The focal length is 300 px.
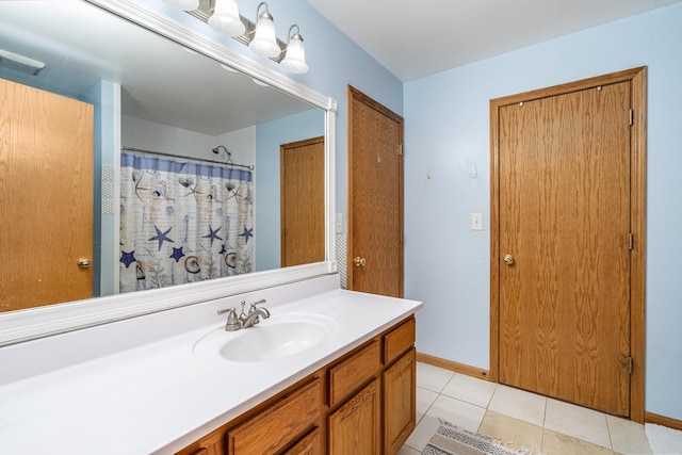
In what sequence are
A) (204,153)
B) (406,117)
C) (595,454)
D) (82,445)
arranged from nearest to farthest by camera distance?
(82,445) < (204,153) < (595,454) < (406,117)

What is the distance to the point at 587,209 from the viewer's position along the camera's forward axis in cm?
190

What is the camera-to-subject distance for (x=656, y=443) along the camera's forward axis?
160 centimetres

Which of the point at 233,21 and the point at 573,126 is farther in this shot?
the point at 573,126

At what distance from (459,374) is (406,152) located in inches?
72.1

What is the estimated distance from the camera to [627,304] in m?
1.81

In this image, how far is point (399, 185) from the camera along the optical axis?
2553 millimetres

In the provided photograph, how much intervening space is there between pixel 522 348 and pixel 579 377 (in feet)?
1.09

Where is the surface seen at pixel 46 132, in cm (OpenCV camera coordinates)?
(-83, -27, 85)

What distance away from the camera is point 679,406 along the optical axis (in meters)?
1.68

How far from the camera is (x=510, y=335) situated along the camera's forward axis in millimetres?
2172

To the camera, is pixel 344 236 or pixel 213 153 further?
pixel 344 236

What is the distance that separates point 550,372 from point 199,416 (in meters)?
2.27

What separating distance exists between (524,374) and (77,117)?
2756 mm

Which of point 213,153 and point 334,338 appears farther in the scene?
point 213,153

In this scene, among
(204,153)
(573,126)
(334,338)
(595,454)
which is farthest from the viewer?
(573,126)

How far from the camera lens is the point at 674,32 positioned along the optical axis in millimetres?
1672

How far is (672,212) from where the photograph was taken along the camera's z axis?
1686 millimetres

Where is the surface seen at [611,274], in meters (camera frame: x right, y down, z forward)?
(1.64, 0.28, 1.85)

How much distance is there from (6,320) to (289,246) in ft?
3.36

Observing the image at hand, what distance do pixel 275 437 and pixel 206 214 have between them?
879 millimetres

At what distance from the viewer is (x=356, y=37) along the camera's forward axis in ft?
6.45

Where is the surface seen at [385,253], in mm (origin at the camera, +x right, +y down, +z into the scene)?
(344, 199, 2365)
